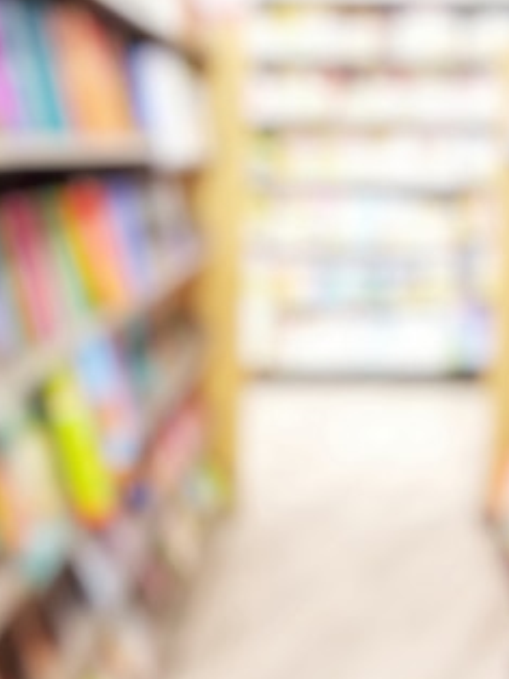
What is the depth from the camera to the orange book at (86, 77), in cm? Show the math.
Edges: (78, 7), (103, 135)
True size parallel to the image plane: about 27.9 cm
Apparent size = sqrt((103 - 78)^2 + (135 - 7)^2) = 130 px
Focal length: about 920 px
Distance = focal length * true size / apparent size = 920 * 27.9 / 130 = 197.4 cm
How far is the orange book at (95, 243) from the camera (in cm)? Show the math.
Edges: (76, 180), (111, 308)
True size parallel to the image plane: about 28.4 cm
Apparent size = sqrt((111 - 76)^2 + (308 - 180)^2) = 133 px
Distance = focal length * true size / apparent size = 920 * 28.4 / 133 = 196.5 cm
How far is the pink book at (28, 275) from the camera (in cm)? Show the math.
Edges: (11, 193), (46, 339)
True size parallel to the image plane: about 27.1 cm
Apparent size = sqrt((46 - 11)^2 + (339 - 193)^2) = 150 px
Distance = focal length * true size / apparent size = 920 * 27.1 / 150 = 166.2 cm
